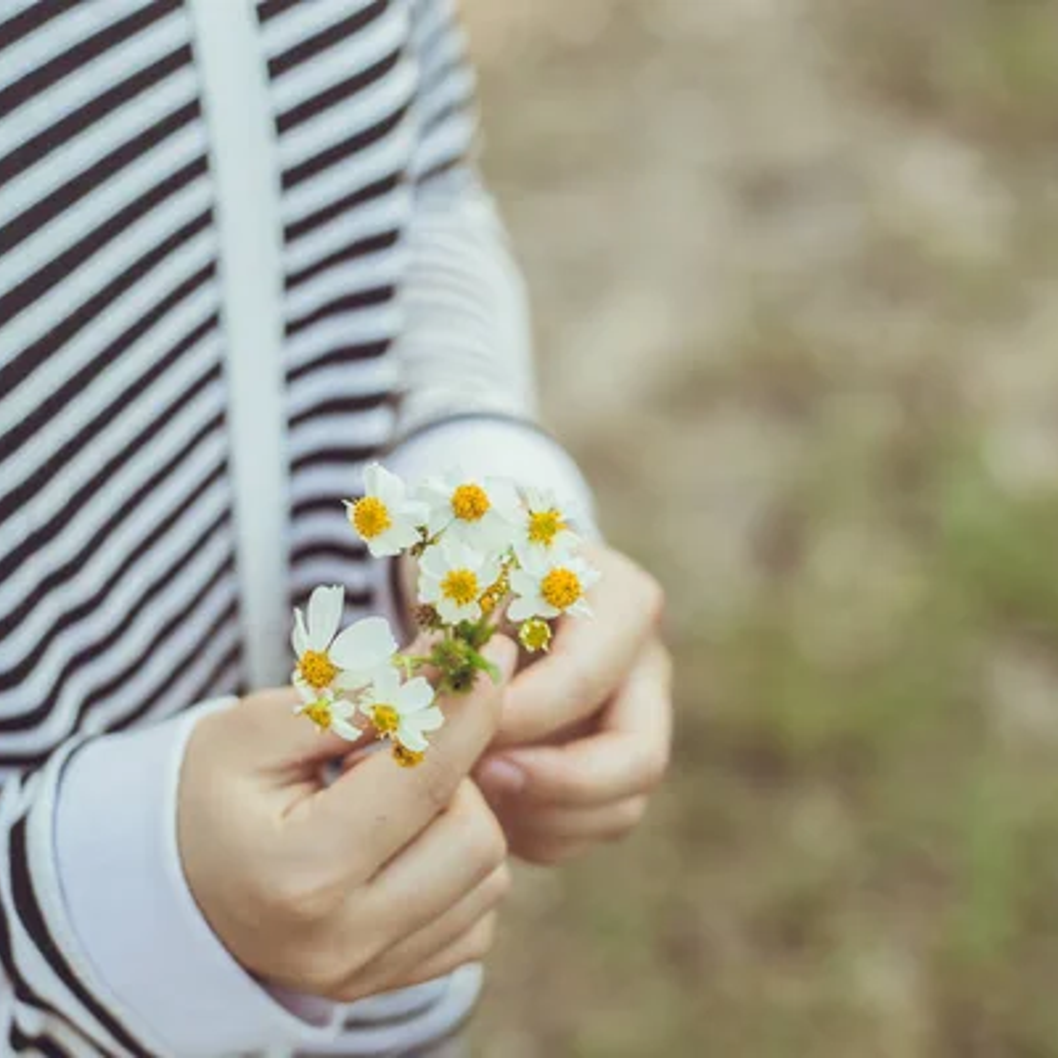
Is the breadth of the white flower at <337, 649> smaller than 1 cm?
No

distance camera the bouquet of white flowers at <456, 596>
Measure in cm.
62.4

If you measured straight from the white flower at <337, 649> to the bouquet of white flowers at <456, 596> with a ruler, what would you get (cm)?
3.1

